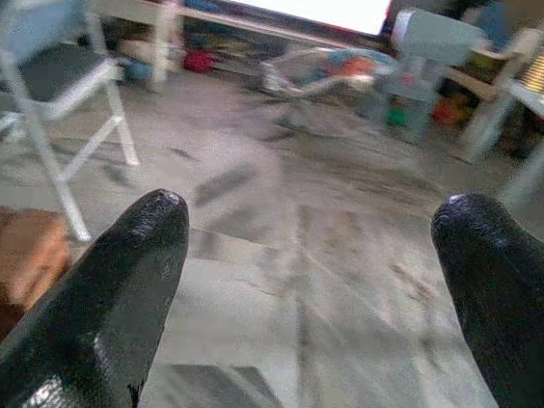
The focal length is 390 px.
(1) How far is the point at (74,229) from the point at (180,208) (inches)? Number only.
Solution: 42.5
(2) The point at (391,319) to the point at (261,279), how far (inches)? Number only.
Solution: 15.2
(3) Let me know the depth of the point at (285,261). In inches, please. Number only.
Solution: 47.1
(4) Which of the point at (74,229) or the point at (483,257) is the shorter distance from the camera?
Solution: point at (483,257)
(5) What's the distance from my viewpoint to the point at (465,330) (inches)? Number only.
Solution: 3.6
